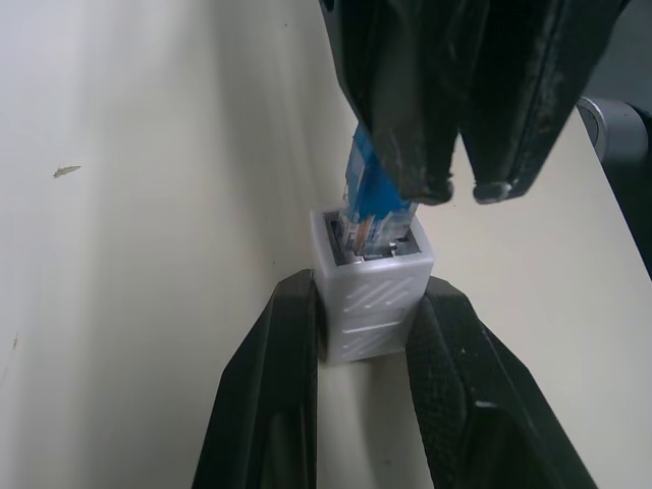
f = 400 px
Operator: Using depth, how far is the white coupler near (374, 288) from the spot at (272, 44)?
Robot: Approximately 11 cm.
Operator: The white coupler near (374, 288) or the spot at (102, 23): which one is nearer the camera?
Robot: The closer one is the white coupler near (374, 288).
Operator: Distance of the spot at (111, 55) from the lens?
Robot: 14 cm from the camera.
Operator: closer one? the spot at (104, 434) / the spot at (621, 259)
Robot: The spot at (104, 434) is the nearer one.
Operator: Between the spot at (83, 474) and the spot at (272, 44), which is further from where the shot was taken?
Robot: The spot at (272, 44) is further.
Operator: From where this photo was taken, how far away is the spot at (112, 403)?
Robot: The camera is 9 cm from the spot at (112, 403).
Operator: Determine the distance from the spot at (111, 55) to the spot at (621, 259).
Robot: Estimated: 18 cm.
